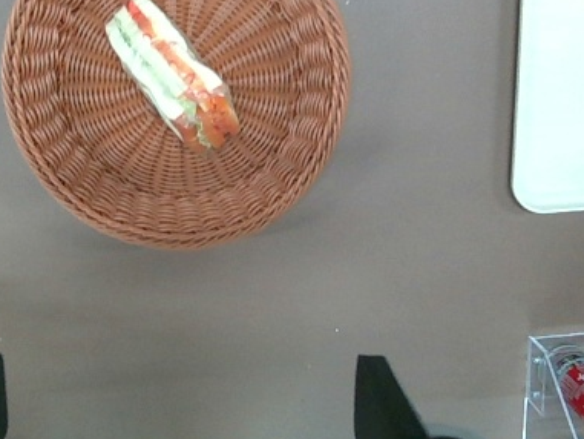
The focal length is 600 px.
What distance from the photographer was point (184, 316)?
60.9cm

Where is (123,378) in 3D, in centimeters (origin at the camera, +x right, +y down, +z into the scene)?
(-17.8, 16.6, 62.3)

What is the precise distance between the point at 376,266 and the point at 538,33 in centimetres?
26.7

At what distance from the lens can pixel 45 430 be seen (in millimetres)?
631

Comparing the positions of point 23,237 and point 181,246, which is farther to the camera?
point 23,237

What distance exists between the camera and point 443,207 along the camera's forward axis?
0.61m

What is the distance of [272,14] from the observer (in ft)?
1.70

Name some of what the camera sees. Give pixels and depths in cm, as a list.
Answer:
- sandwich [172, 69]: 43.4 cm

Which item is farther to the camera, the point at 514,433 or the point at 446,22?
the point at 514,433

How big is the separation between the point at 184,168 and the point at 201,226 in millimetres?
59

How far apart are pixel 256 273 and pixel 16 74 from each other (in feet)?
0.96

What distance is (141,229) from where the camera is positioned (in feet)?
1.70

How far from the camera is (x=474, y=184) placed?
0.60 metres

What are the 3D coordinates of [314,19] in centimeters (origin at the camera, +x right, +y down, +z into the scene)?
(1.9, -16.8, 49.3)

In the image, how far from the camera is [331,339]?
0.64 m

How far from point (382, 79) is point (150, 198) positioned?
244 millimetres

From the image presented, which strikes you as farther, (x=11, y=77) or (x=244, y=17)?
(x=244, y=17)

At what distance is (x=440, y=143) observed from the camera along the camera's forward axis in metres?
0.58
